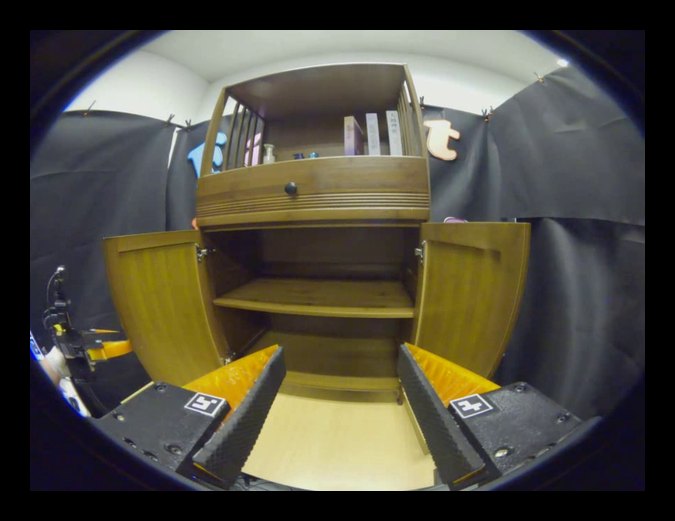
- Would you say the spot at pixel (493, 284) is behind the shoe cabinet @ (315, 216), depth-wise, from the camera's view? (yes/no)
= no
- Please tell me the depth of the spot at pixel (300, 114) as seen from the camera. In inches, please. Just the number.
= 29.0
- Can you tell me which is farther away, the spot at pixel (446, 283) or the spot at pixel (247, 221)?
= spot at pixel (247, 221)
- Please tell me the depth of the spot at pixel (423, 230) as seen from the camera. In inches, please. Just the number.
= 16.0
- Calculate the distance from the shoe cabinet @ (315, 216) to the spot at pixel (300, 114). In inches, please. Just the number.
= 26.4
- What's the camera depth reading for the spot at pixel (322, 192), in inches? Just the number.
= 16.9
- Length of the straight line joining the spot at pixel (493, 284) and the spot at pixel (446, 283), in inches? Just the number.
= 5.1
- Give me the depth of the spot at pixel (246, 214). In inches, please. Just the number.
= 17.9
